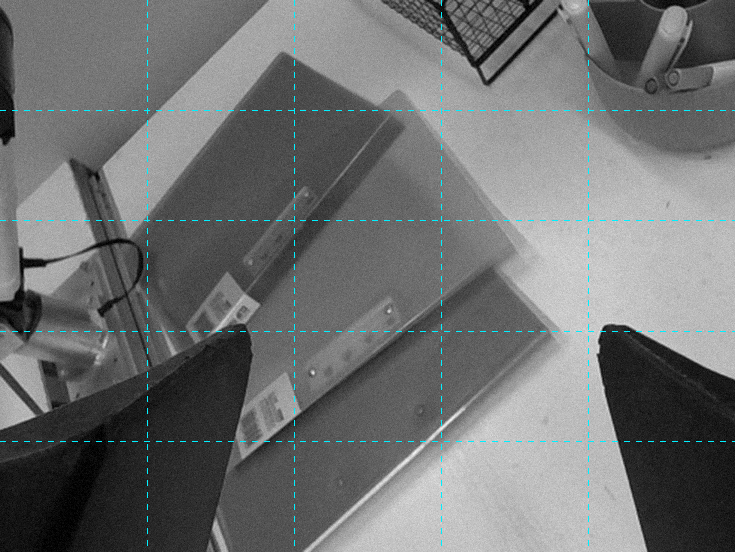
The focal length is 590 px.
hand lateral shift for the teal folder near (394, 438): Left by 1.0 inches.
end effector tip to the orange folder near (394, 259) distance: 14.4 inches.
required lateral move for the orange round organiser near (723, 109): Right.
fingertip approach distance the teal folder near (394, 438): 4.3 inches.
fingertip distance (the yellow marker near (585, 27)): 11.7 inches.
